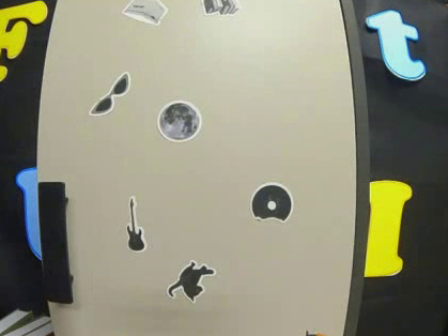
farther from camera: the black upright bar handle located at 54,242 than the point at 379,48?
No
farther from camera: the point at 19,68 than the point at 168,107?
Yes
How far is the point at 96,323 from where the picture was taken in inches?
12.8 inches
I'd like to know the distance between the black upright bar handle located at 54,242 and the point at 168,107. In inches, please.
7.8 inches
The point at 216,58: more than 7 inches from the lens or not?
Yes
What is the distance between the camera and the point at 68,235 in inches?
13.1 inches
Say the depth of the point at 131,245. In inches, please.
13.3 inches
How much is the distance from the point at 216,58 to the point at 96,323 in inches?
13.9 inches
